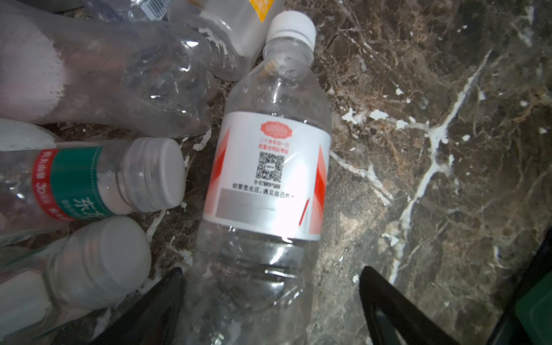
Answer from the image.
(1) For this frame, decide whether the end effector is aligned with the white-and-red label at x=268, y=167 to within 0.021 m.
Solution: No
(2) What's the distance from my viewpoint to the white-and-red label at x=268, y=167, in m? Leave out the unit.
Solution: 0.086
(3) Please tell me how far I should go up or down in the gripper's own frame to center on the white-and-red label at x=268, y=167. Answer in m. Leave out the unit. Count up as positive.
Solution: 0.049
